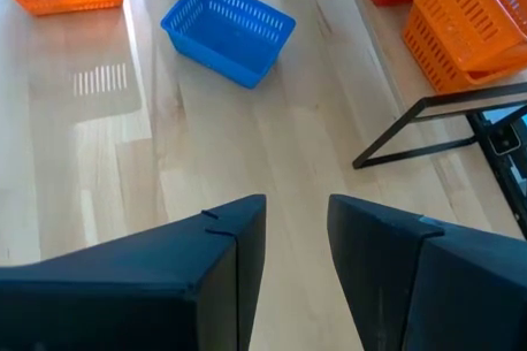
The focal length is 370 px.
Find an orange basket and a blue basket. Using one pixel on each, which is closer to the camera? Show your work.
Orange basket: pixel (499, 30), depth ~ 32.4 cm
Blue basket: pixel (229, 32), depth ~ 57.5 cm
Depths: 32.4 < 57.5
Answer: orange basket
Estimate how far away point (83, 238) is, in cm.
43.1
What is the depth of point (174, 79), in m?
0.533
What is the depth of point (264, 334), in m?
0.423
